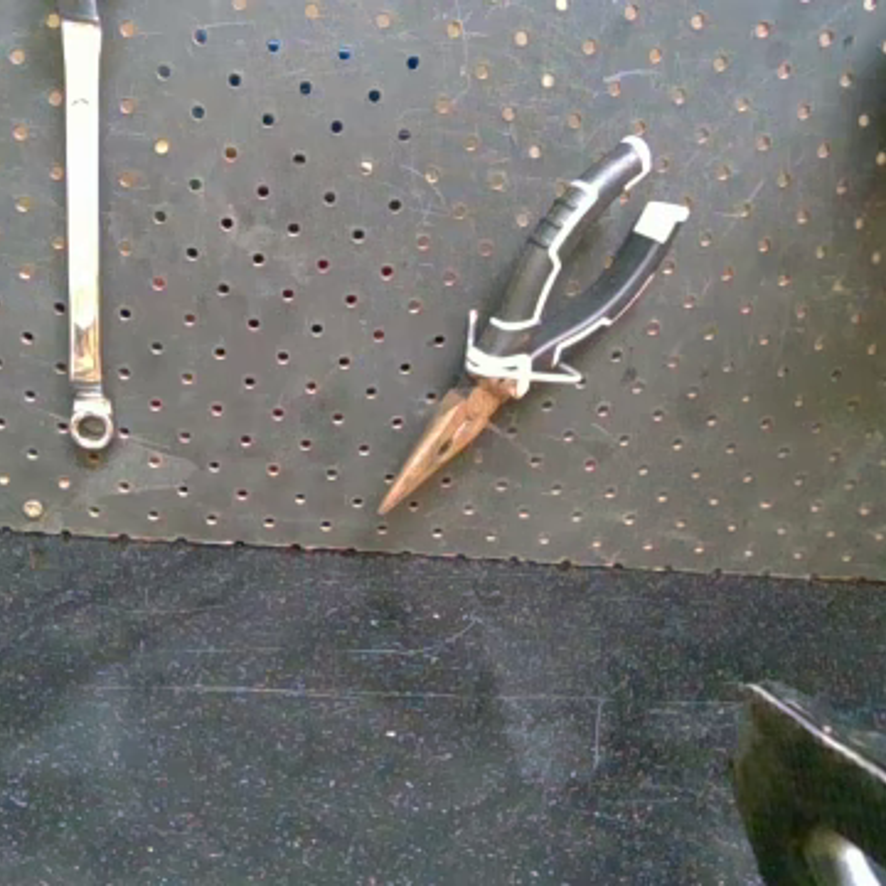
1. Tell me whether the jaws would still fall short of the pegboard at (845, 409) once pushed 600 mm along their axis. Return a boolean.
false
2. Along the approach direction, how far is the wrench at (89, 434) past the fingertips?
24.0 cm
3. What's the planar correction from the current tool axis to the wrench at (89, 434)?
11.2 cm left, 7.5 cm down
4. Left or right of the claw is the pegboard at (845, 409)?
right
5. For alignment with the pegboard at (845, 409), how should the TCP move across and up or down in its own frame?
22.9 cm right, 7.2 cm down
